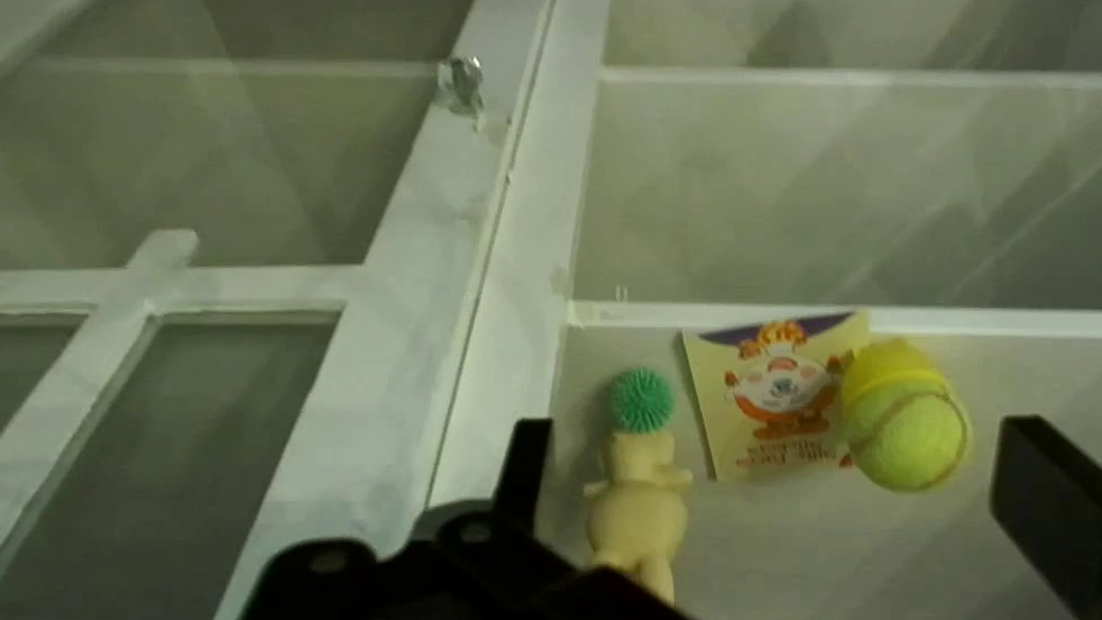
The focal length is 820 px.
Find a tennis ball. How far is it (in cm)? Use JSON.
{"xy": [909, 438], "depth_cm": 41.3}
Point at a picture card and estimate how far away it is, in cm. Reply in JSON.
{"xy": [765, 420], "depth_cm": 51.5}
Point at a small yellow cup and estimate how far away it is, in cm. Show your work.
Location: (891, 367)
Opposite edges: (866, 346), (929, 489)
Apparent span = sqrt((929 - 866)^2 + (489 - 346)^2) = 156 px
Real span ≈ 8.4 cm
Distance from the camera = focal length * real span / apparent span = 820 * 8.4 / 156 = 44.2 cm
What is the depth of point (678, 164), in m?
0.72
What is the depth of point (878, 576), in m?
0.66
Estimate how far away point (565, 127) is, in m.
0.56
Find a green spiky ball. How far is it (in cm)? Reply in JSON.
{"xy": [641, 399], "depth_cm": 47.0}
